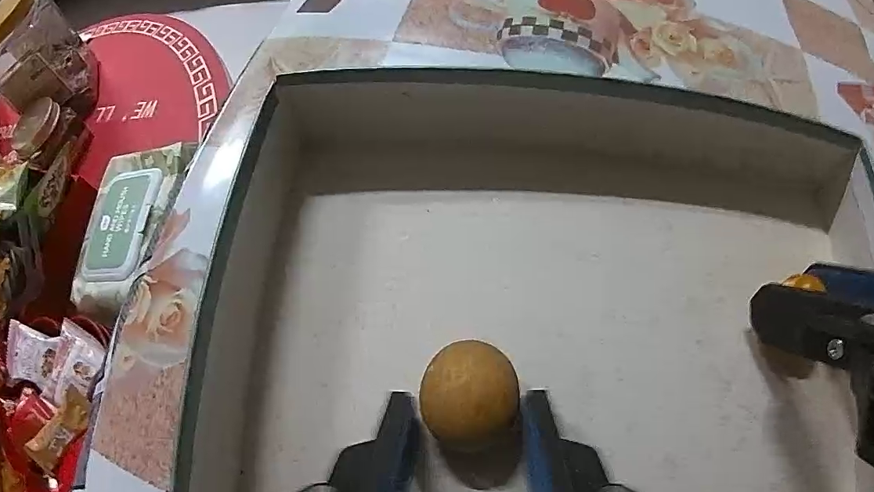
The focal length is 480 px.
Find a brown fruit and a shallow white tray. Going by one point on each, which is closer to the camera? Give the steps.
Brown fruit: pixel (471, 377), depth ≈ 11.2 cm
Shallow white tray: pixel (597, 229), depth ≈ 15.2 cm
Compare the depths: 11.2 < 15.2
Closer: brown fruit
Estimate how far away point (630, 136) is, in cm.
15.1
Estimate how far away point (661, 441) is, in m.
0.127
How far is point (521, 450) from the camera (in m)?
0.127
